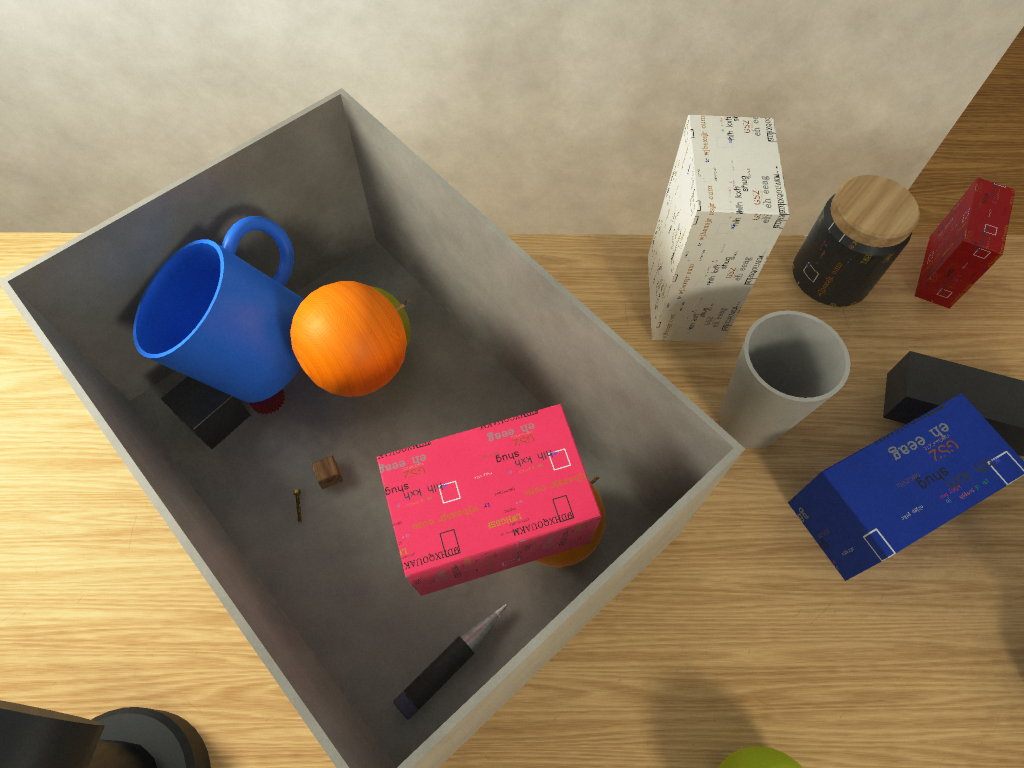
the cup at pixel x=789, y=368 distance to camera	56.5 cm
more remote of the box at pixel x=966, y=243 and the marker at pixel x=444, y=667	the box
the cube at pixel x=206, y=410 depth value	55.2 cm
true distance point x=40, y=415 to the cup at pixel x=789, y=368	60.2 cm
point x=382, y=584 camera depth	53.2 cm
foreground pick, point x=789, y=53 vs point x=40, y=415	point x=40, y=415
